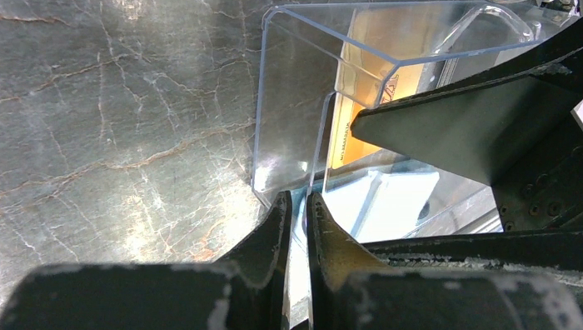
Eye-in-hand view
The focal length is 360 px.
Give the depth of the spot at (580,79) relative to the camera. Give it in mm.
132
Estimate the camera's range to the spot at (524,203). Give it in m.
0.152
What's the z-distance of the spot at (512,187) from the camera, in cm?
16.1
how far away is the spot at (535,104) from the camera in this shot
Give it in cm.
14.2
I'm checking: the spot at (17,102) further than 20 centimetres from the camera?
Nope.
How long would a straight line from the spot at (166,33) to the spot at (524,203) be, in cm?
15.7
